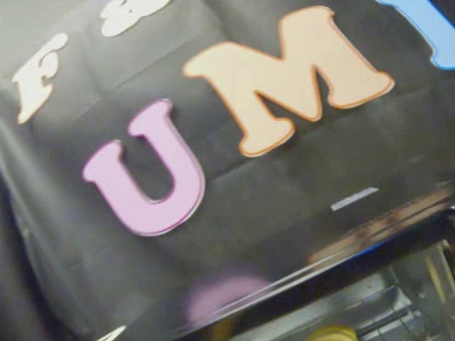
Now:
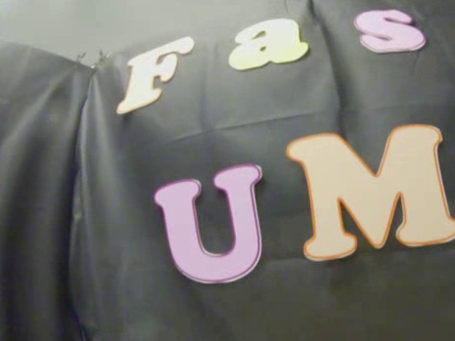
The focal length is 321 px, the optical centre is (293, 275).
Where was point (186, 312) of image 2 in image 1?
[161, 271]
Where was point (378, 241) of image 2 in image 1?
[313, 114]
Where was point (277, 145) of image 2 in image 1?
[174, 73]
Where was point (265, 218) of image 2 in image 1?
[192, 141]
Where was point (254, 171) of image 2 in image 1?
[163, 104]
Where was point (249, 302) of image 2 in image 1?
[214, 231]
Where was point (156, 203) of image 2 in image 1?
[87, 181]
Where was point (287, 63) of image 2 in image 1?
[157, 11]
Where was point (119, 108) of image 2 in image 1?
[21, 118]
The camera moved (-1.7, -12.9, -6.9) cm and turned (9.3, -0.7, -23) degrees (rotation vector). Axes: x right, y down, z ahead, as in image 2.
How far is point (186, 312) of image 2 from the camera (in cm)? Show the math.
Same point in image 1: (161, 271)
Lens distortion: too large to triangulate
Depth by eye ≈ 79.2 cm
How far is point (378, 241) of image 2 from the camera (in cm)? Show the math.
Same point in image 1: (313, 114)
Lens distortion: too large to triangulate
Depth by eye ≈ 66.0 cm
